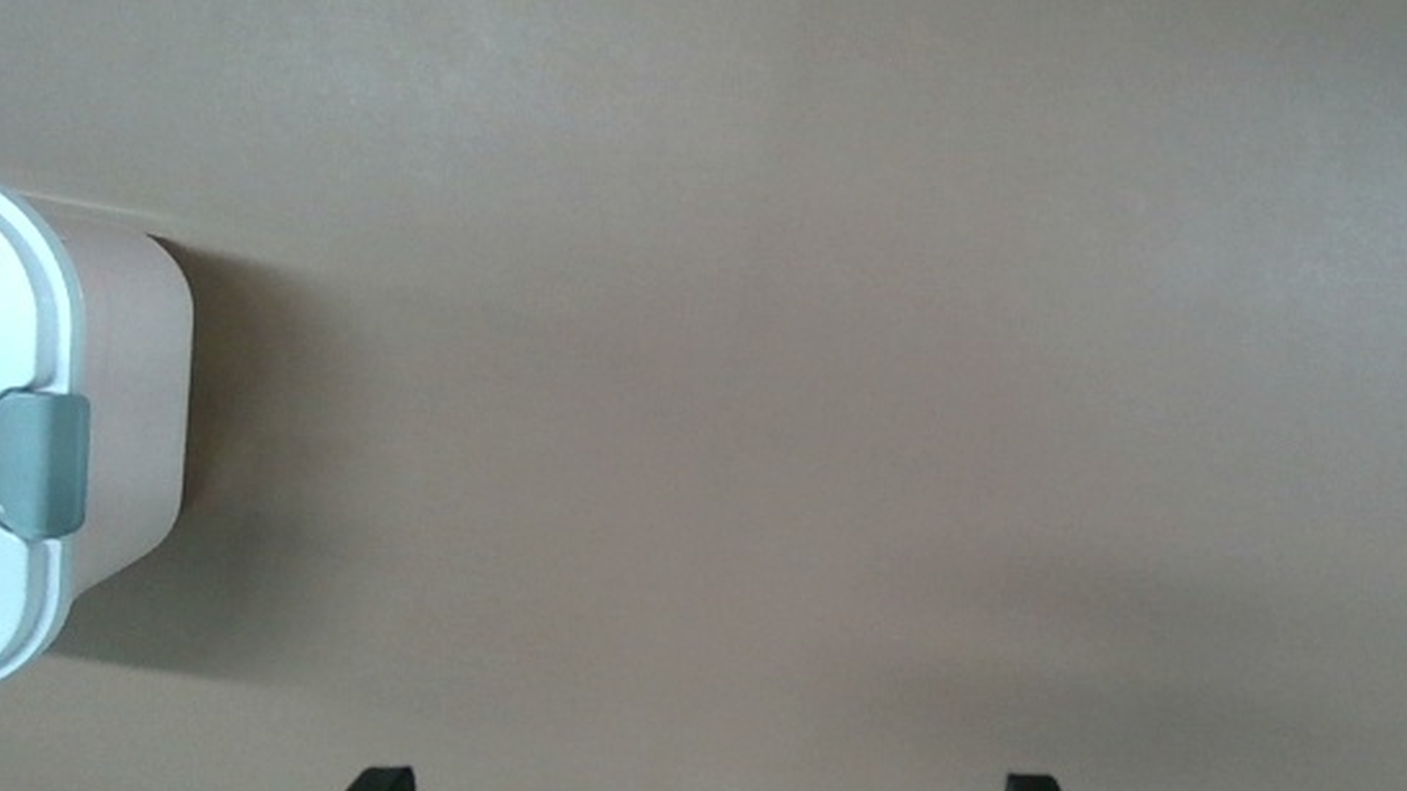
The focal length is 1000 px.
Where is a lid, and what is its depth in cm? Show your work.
Position in the image: (21, 413)
Endpoints: (23, 204), (23, 663)
Apparent size = 663 - 204 = 459 px
Physical size ≈ 20.6 cm
Distance from the camera = focal length * physical size / apparent size = 1000 * 20.6 / 459 = 44.9 cm
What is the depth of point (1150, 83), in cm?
55.1
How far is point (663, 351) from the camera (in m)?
0.576
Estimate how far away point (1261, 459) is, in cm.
58.4
